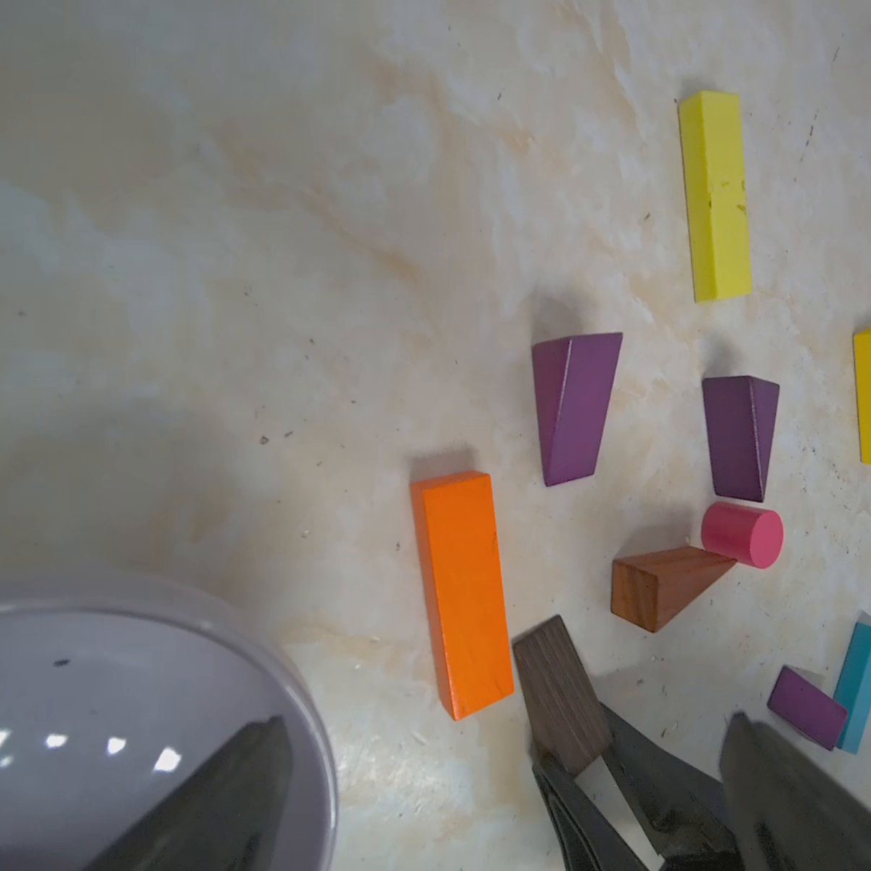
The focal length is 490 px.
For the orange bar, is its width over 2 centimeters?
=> yes
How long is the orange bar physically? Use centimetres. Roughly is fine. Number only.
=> 9
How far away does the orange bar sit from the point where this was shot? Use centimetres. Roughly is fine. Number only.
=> 19
